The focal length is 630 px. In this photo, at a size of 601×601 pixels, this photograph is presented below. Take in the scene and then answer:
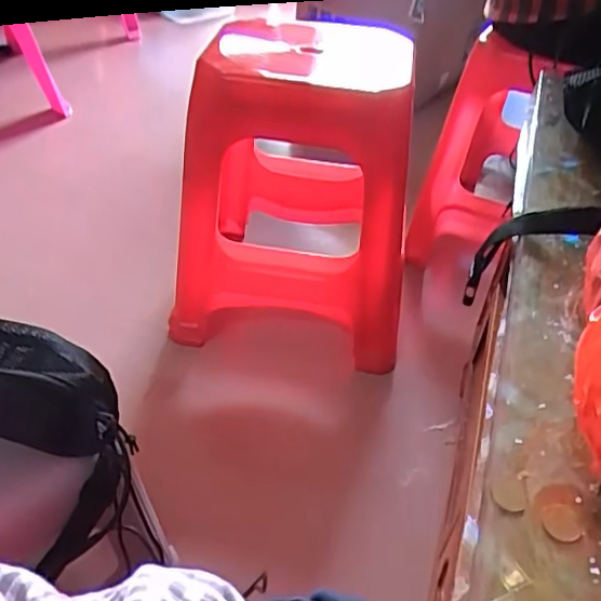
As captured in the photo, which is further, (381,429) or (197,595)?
(381,429)

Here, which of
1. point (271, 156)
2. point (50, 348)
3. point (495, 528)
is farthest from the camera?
point (271, 156)

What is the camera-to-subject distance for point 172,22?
7.632ft

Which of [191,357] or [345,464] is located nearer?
[345,464]

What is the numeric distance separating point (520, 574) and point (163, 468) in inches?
32.66

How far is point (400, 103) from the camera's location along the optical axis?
1.017m

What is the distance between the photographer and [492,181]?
167.3 centimetres

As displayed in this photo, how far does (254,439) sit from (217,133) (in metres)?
0.490

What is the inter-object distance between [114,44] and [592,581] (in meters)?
2.774

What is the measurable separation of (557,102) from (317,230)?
735mm

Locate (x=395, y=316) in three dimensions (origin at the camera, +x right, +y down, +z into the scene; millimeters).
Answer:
(161, 27, 1069)

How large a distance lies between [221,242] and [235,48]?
31.9 centimetres

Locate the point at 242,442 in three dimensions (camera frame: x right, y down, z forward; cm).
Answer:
(-9.6, 23.6, 104.1)

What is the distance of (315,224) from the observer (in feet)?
4.477

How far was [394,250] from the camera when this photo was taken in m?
1.081

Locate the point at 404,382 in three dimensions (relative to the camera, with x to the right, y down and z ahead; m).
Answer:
(0.183, 0.143, 1.103)

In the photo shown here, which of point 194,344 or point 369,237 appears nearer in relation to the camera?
point 369,237

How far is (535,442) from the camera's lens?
367 mm

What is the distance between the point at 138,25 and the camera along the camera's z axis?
223.3 centimetres

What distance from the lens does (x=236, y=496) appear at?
103.7 cm

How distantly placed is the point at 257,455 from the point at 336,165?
54.6 centimetres

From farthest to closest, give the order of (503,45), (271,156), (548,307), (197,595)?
(271,156) > (503,45) > (548,307) > (197,595)

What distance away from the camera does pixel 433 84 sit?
1699 millimetres
